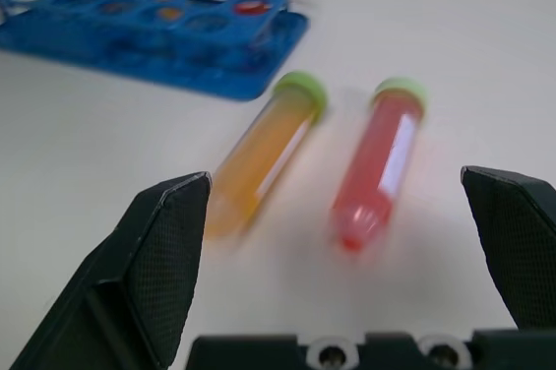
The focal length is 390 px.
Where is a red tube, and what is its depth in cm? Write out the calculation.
Position in the image: (379, 162)
Endpoints: (353, 158), (403, 176)
Size in pixels = √((403 - 353)² + (176 - 158)²) = 53 px
Physical size ≈ 2.7 cm
Distance = focal length · physical size / size in pixels = 390 · 2.7 / 53 = 19.9 cm
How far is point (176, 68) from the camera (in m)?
0.277
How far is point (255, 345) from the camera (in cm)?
5.3
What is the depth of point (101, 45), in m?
0.283
